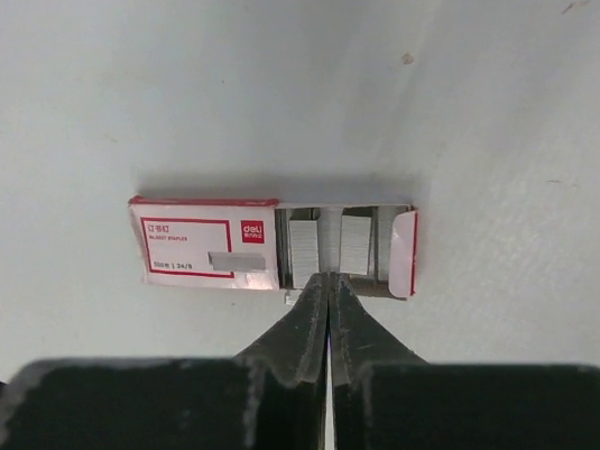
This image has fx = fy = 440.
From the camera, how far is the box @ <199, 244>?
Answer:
The camera is 0.191 m from the box @ <199, 244>.
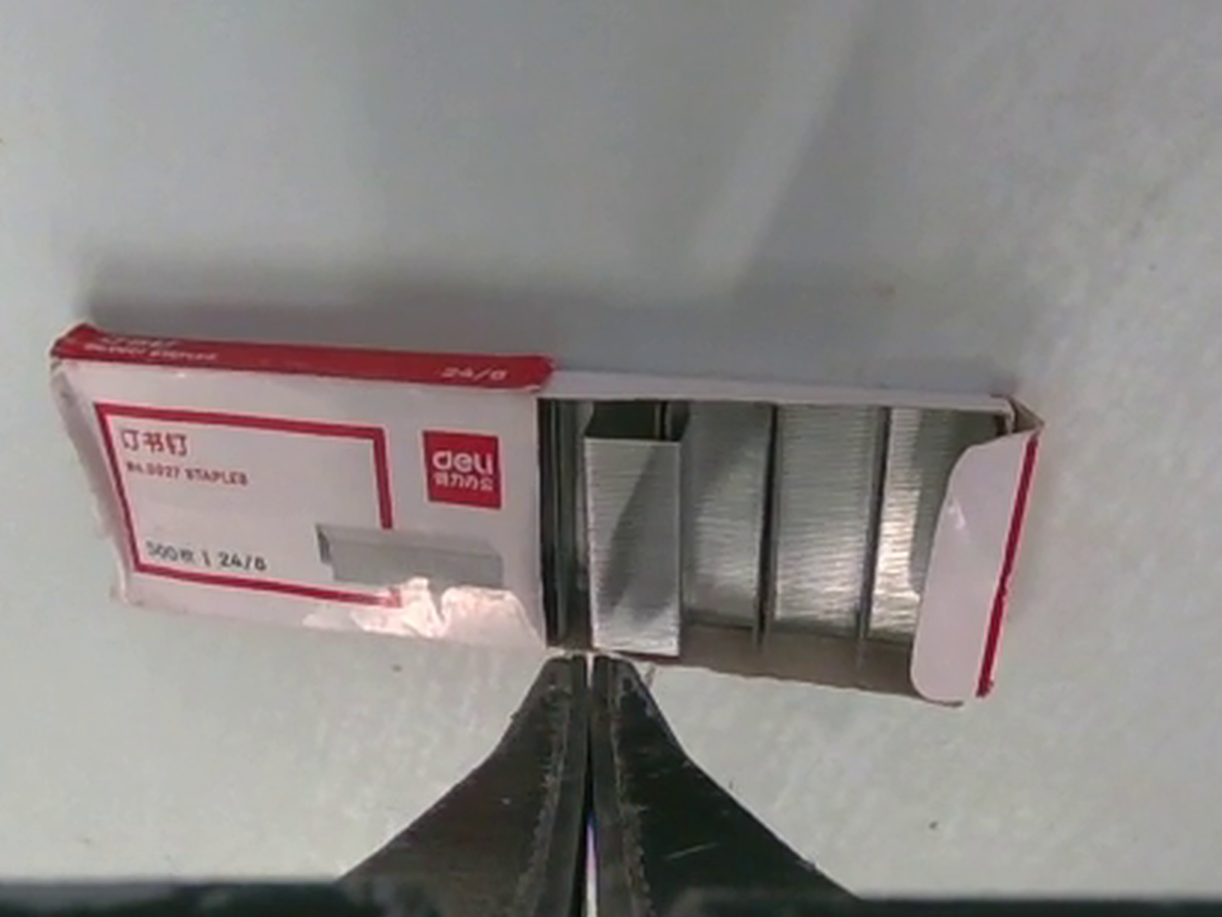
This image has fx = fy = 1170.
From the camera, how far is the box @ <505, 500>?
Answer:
The camera is 0.148 m from the box @ <505, 500>.
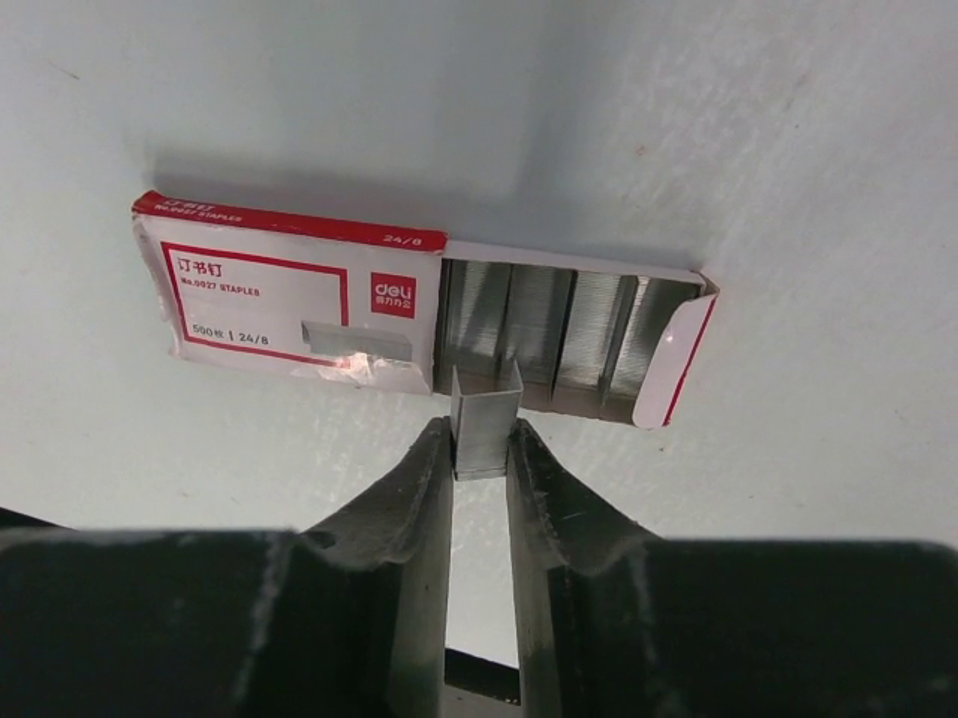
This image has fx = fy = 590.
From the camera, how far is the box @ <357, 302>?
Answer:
The camera is 0.129 m from the box @ <357, 302>.
